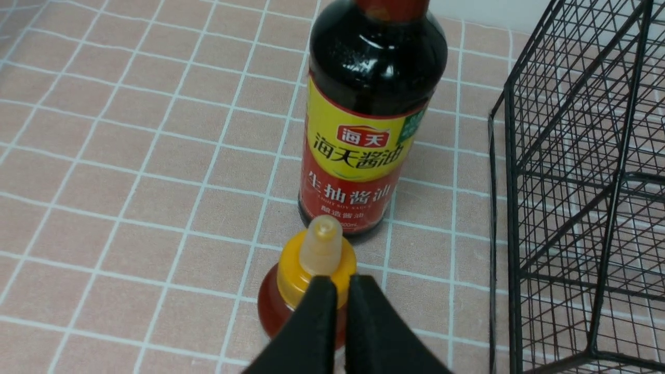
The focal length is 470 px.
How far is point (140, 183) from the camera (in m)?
0.34
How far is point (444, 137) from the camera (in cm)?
39.7
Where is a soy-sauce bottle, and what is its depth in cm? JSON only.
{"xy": [377, 40], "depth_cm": 18.7}
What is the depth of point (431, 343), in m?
0.31
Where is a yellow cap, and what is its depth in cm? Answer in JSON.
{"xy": [317, 252], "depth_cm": 16.4}
